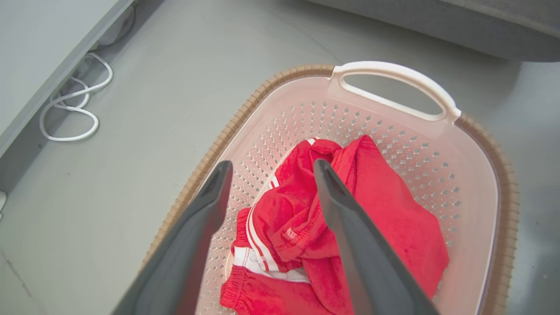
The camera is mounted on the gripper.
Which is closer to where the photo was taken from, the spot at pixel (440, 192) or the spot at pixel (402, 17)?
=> It looks like the spot at pixel (440, 192) is nearer.
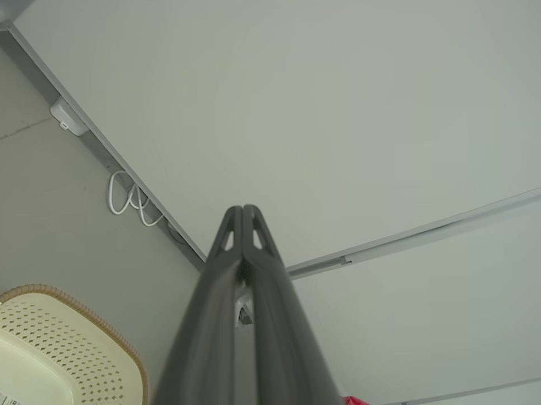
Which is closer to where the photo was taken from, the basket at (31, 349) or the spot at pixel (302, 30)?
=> It looks like the basket at (31, 349) is nearer.
